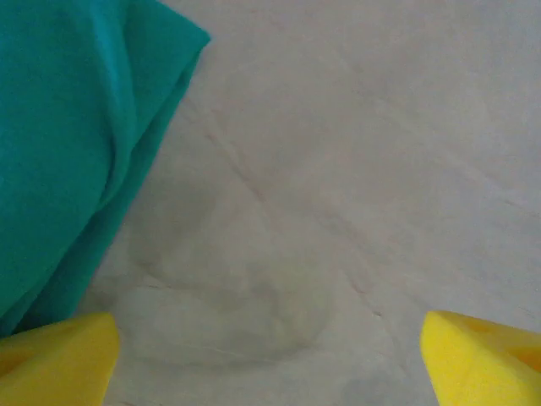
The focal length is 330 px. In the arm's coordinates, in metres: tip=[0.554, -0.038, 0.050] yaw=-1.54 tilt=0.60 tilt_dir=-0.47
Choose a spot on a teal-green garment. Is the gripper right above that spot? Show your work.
Teal-green garment: at (96, 72)
Spot straight below the gripper: (248, 311)
Offset right in the picture ≈ -0.046 m
Offset up in the picture ≈ 0.071 m
Picture right, in the arm's axes = (cos(yaw), sin(yaw)) = (cos(-1.54), sin(-1.54)) = (0.031, -1.000)
Picture up, in the arm's axes = (-sin(yaw), cos(yaw)) = (1.000, 0.031)
Move = offset right · picture right + offset up · picture up = -0.046 · (0.031, -1.000) + 0.071 · (1.000, 0.031) = (0.070, 0.048) m
Target = tip + move = (0.554, -0.038) + (0.070, 0.048) = (0.624, 0.010) m
Length of the move = √(0.070² + 0.048²) = 0.085 m
Lined up (within 0.02 m)? 0.085 ≥ 0.02, so no
